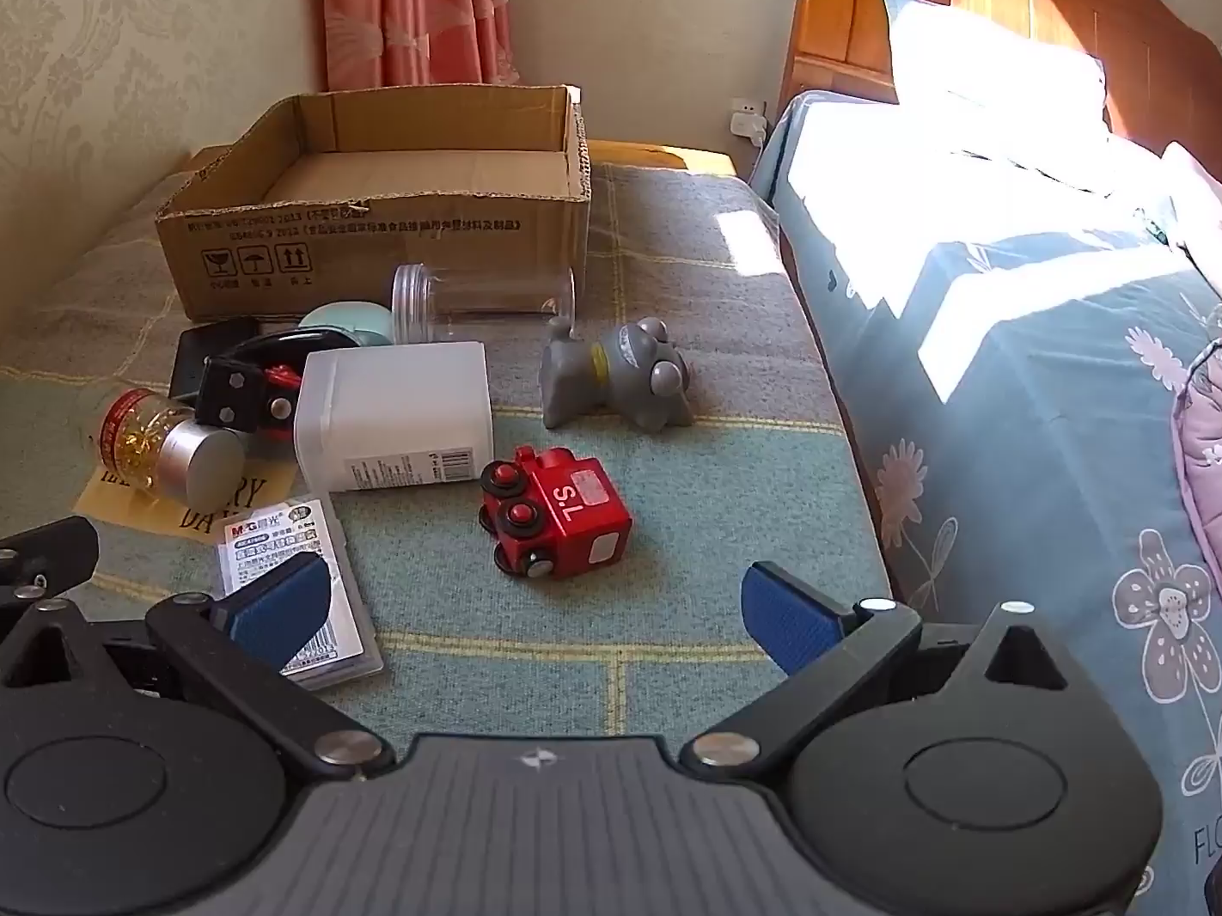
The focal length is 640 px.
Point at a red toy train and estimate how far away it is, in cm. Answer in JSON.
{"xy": [556, 512], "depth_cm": 23.8}
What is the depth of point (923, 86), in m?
1.049
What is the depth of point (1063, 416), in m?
0.473
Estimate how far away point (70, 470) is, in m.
0.278
